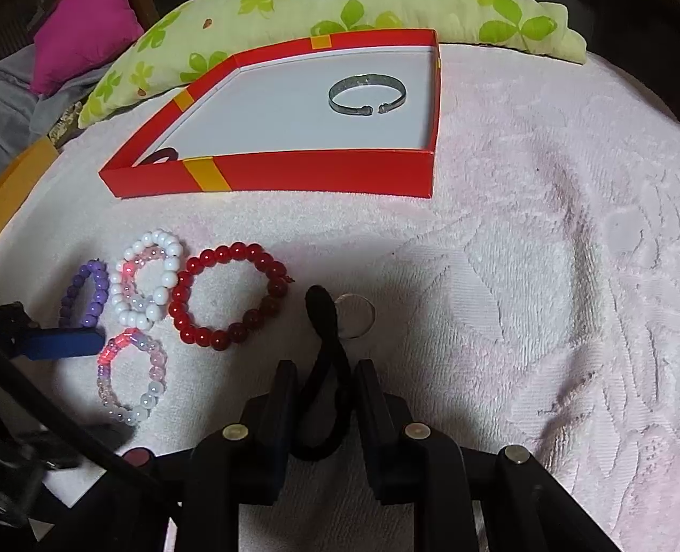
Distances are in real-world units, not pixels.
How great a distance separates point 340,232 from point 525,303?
97mm

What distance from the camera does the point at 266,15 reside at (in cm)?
34.8

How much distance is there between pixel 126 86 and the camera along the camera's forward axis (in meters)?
0.426

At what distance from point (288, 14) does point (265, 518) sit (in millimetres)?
517

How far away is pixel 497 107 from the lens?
22.7 centimetres

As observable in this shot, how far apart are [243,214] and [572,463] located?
20.7 centimetres

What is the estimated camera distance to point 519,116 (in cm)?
21.7

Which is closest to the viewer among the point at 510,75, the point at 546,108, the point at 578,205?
the point at 578,205

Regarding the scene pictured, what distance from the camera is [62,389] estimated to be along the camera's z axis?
0.477 ft

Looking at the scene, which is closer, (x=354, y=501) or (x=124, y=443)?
(x=354, y=501)

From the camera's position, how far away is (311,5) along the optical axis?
13.00 inches

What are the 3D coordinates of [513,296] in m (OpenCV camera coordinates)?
(0.077, 0.008, 0.131)

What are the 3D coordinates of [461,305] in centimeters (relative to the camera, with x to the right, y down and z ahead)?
(5.2, 1.2, 13.3)

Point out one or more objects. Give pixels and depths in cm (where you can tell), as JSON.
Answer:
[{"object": "magenta cushion", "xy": [85, 29]}, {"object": "small clear ring", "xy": [355, 317]}, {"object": "green leaf-print pillow", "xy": [342, 10], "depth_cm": 32.6}, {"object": "dark band", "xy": [163, 154]}, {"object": "pale pink textured towel", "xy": [558, 281], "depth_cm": 13.0}, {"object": "white floor", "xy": [317, 228], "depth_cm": 17.1}]

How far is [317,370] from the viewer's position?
0.127 m

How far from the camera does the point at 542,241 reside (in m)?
0.145

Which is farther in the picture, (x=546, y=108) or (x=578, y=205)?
(x=546, y=108)

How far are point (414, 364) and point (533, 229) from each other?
0.321ft
